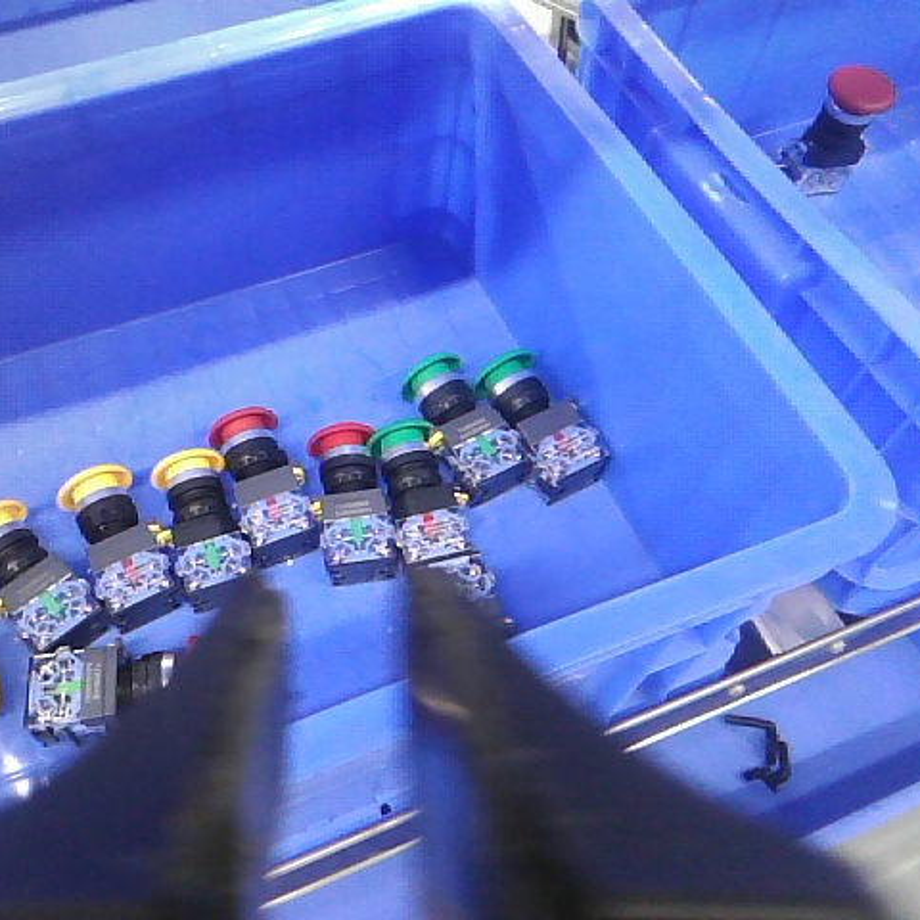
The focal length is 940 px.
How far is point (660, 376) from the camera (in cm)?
40.7
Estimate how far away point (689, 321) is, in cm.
37.4
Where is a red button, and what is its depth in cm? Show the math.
Location: (861, 91)
Opposite edges: (830, 91), (896, 91)
Apparent size = 896 − 830 = 66 px
Physical size ≈ 3.7 cm
Distance = focal length × physical size ÷ apparent size = 940 × 3.7 ÷ 66 = 52.7 cm
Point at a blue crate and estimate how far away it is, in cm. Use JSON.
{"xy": [0, 288], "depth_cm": 49.7}
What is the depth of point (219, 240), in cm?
52.6
